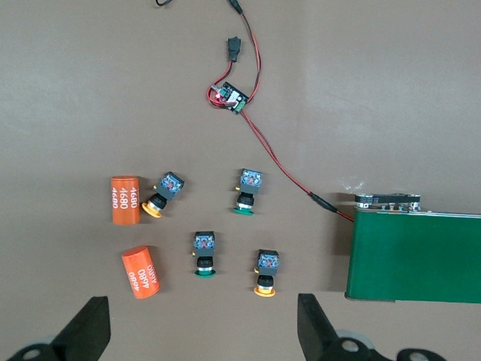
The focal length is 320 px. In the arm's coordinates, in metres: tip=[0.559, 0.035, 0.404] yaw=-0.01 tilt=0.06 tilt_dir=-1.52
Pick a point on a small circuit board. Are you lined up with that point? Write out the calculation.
Small circuit board: pixel (230, 96)
Going straight down, the gripper lands at: (219, 182)
Gap right in the picture ≈ 0.021 m
Gap up in the picture ≈ 0.148 m
Picture right, in the arm's axes = (cos(yaw), sin(yaw)) = (cos(-0.01), sin(-0.01)) = (1.000, -0.010)
Picture up, in the arm's axes = (-sin(yaw), cos(yaw)) = (0.010, 1.000)
Move = gap right · picture right + gap up · picture up = 0.021 · (1.000, -0.010) + 0.148 · (0.010, 1.000) = (0.022, 0.148) m
New position = tip + move = (0.559, 0.035) + (0.022, 0.148) = (0.581, 0.183) m
Distance to move = √(0.022² + 0.148²) = 0.150 m
Lined up (within 0.02 m)? 0.150 ≥ 0.02, so no
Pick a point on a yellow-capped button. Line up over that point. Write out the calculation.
Yellow-capped button: pixel (264, 269)
Going straight down, the gripper lands at: (219, 182)
Gap right in the picture ≈ 0.078 m
Gap up in the picture ≈ -0.151 m
Picture right, in the arm's axes = (cos(yaw), sin(yaw)) = (cos(-0.01), sin(-0.01)) = (1.000, -0.010)
Picture up, in the arm's axes = (-sin(yaw), cos(yaw)) = (0.010, 1.000)
Move = gap right · picture right + gap up · picture up = 0.078 · (1.000, -0.010) + (-0.151) · (0.010, 1.000) = (0.076, -0.152) m
New position = tip + move = (0.559, 0.035) + (0.076, -0.152) = (0.635, -0.117) m
Distance to move = √(0.076² + (-0.152)²) = 0.170 m
Lined up to begin with (within 0.02 m)? 0.170 ≥ 0.02, so no
